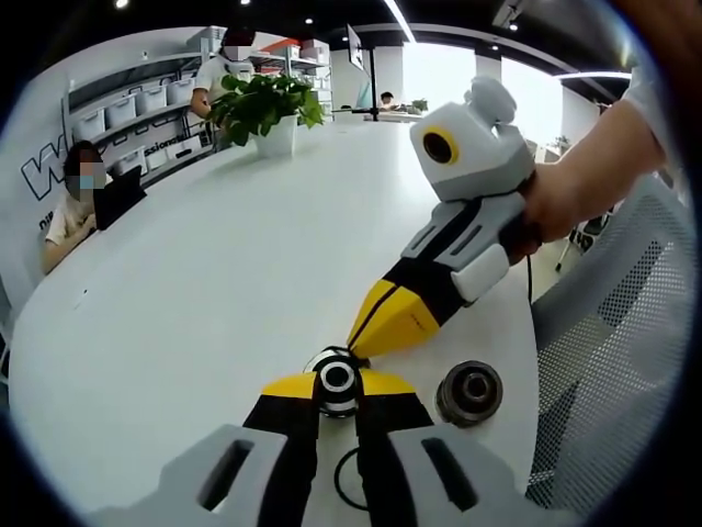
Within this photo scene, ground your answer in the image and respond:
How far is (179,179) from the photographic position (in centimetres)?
64.0

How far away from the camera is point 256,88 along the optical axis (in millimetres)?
486

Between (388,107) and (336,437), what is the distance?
14.431 feet

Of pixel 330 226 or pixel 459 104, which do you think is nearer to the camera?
pixel 459 104

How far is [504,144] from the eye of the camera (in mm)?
98

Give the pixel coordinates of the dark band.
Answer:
[339, 359]

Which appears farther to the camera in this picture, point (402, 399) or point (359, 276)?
point (359, 276)

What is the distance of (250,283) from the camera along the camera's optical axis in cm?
21.4

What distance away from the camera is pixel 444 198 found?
0.531ft

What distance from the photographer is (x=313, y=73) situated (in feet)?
10.116

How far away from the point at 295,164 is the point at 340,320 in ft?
1.618

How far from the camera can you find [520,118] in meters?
2.971

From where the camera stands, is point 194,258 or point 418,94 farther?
point 418,94

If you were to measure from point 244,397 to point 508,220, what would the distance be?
0.195 meters

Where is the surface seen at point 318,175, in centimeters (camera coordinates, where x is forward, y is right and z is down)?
(45.5, -6.1, -19.2)

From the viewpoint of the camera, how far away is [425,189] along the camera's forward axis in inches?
14.86

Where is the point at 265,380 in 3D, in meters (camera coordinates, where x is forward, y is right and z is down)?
(0.139, -0.056, 0.078)

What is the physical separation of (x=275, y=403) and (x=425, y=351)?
114 millimetres
